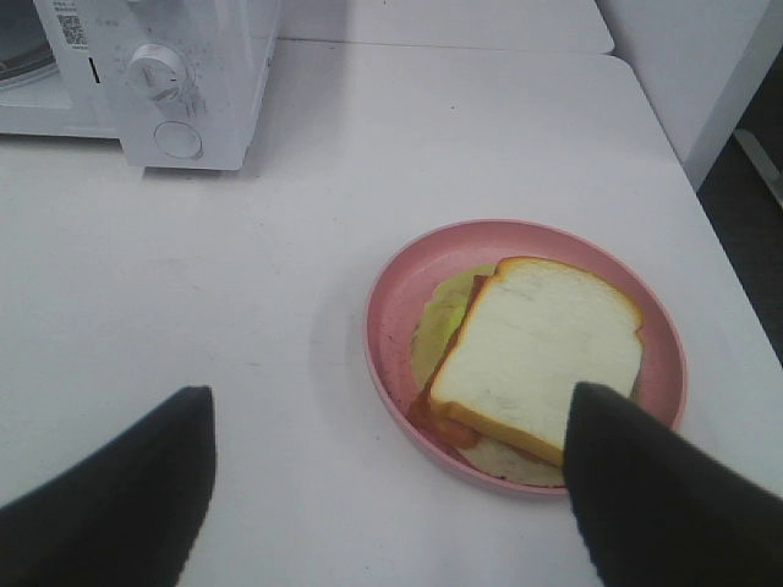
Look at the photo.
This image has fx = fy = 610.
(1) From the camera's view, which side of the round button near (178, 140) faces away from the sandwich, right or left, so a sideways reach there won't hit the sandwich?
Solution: left
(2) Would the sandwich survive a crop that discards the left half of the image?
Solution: yes
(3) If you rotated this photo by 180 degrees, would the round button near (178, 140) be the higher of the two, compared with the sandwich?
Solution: no
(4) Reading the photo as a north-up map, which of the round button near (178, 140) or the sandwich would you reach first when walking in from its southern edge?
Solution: the sandwich
